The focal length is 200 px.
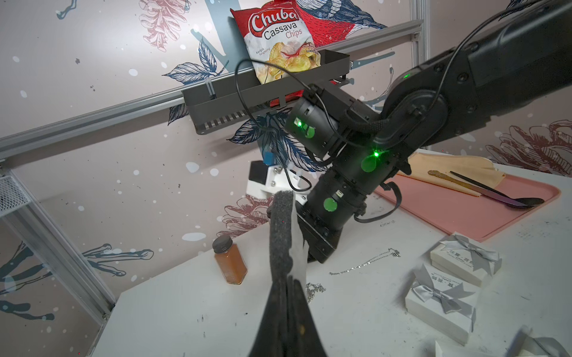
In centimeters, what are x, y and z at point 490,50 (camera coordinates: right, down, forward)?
(14.2, -8.0, 13.8)

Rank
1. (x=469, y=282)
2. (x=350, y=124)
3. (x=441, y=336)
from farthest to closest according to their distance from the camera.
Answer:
(x=469, y=282) > (x=441, y=336) > (x=350, y=124)

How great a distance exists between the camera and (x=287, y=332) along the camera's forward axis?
6.5cm

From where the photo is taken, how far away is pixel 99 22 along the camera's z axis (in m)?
0.435

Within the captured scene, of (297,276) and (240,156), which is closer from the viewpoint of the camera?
(297,276)

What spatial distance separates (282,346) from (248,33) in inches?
22.73

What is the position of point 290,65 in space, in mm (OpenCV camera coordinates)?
(13, -242, 476)

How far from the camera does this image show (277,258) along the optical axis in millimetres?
96

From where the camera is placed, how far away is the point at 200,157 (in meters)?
0.579

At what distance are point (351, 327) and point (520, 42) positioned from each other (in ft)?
1.232

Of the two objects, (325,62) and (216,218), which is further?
(216,218)

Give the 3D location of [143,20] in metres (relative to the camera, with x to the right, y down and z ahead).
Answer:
(-0.327, -0.334, 0.462)

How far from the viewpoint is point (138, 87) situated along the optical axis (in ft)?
1.595

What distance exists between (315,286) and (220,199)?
0.368 meters

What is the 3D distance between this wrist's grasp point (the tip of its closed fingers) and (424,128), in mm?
157

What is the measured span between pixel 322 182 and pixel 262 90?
0.895ft

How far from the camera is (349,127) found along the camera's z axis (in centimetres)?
21.2

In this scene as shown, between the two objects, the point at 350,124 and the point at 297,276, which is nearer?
the point at 297,276

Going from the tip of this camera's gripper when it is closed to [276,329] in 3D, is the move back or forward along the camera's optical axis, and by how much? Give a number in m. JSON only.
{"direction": "back", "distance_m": 0.030}

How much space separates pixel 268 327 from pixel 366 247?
453 millimetres

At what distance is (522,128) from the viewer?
1.866 feet

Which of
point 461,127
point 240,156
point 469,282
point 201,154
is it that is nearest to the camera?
point 461,127

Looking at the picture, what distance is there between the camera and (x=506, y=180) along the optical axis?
0.504 meters

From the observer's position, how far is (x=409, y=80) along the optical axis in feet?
0.546

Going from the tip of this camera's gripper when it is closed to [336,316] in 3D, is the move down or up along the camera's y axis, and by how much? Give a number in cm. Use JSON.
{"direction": "down", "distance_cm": 18.1}

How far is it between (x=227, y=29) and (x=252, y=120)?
227mm

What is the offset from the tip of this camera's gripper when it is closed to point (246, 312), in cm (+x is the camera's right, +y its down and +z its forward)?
(-7.8, 21.0, 30.9)
